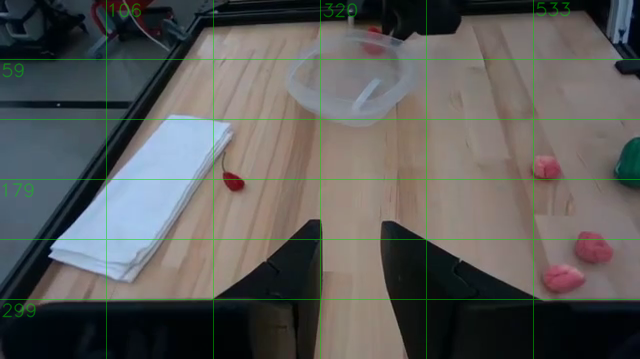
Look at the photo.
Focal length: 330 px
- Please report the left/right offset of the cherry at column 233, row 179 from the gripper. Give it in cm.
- 11.9 cm to the left
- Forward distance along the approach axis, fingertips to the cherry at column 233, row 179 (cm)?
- ~27.5 cm
